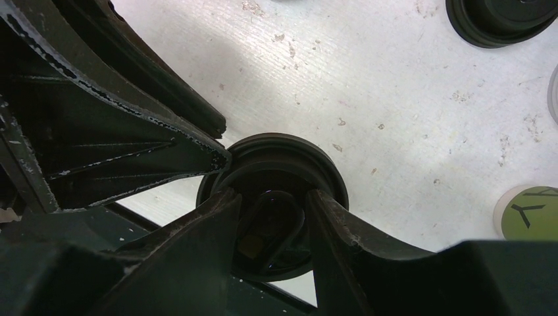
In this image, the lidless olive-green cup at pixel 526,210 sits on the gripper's right.
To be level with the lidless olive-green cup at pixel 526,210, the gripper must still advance 4 centimeters.
